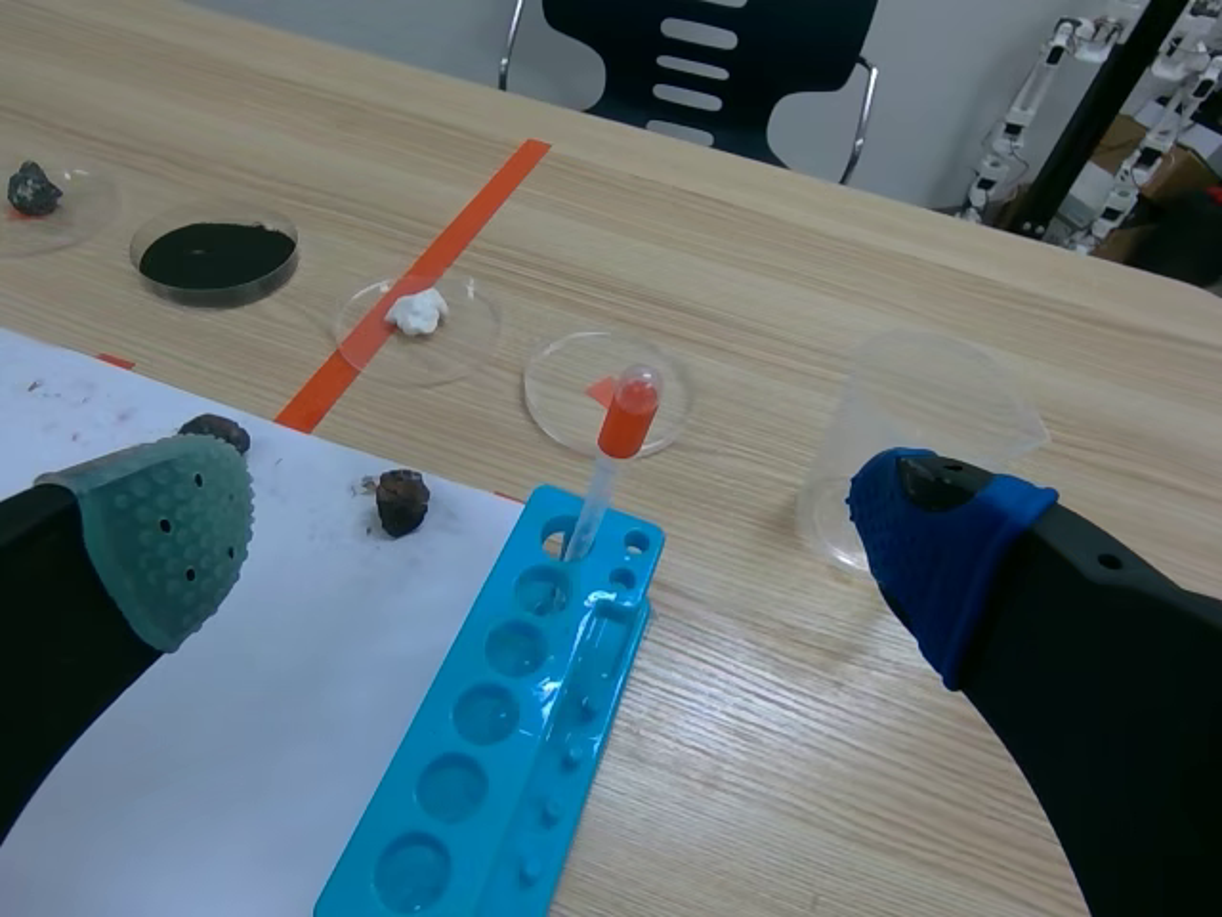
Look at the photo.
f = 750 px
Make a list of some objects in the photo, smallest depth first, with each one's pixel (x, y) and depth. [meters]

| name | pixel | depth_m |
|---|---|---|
| blue test tube rack | [476, 810] | 0.205 |
| white paper sheet | [233, 778] | 0.264 |
| dark brown rock | [403, 495] | 0.325 |
| clear plastic beaker | [940, 394] | 0.328 |
| dark brown rock | [224, 428] | 0.337 |
| clear petri dish | [568, 384] | 0.409 |
| white chunk | [421, 314] | 0.411 |
| clear petri dish | [463, 342] | 0.420 |
| black powder | [193, 256] | 0.429 |
| clear petri dish | [216, 253] | 0.435 |
| clear petri dish | [90, 201] | 0.454 |
| black chair | [715, 69] | 1.114 |
| cardboard box | [1182, 170] | 1.749 |
| cardboard box | [1119, 245] | 1.929 |

